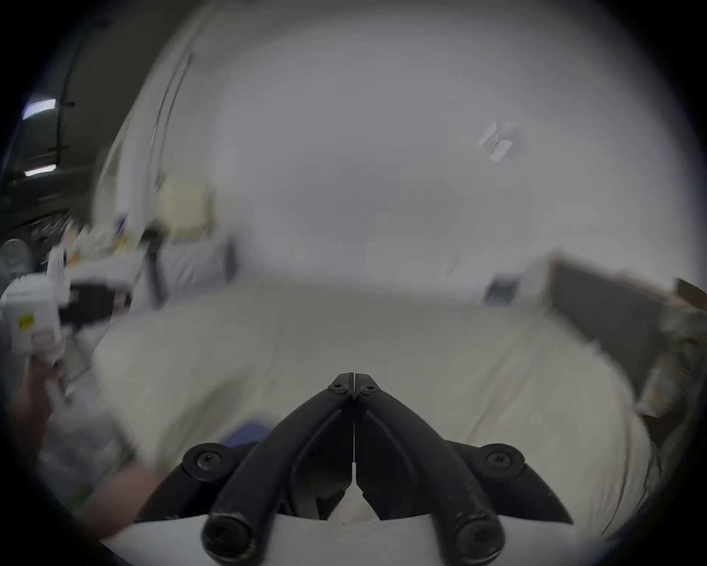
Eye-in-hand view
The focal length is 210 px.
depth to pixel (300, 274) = 1.4 metres
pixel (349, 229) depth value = 1.2 metres
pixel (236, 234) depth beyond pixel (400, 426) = 1.5 metres
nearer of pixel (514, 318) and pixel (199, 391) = pixel (199, 391)
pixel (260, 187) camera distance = 1.3 metres
